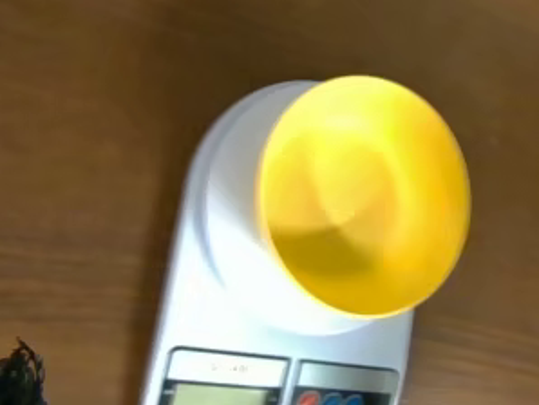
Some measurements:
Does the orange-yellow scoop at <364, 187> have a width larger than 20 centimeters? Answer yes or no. no
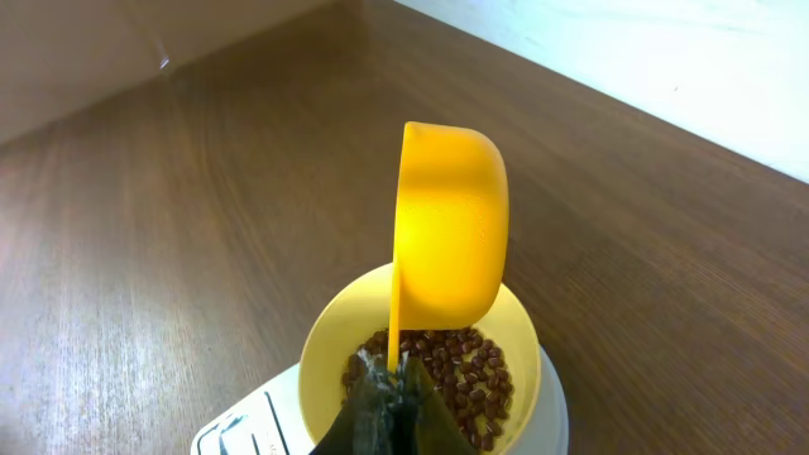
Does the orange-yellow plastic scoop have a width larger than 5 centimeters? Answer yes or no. no
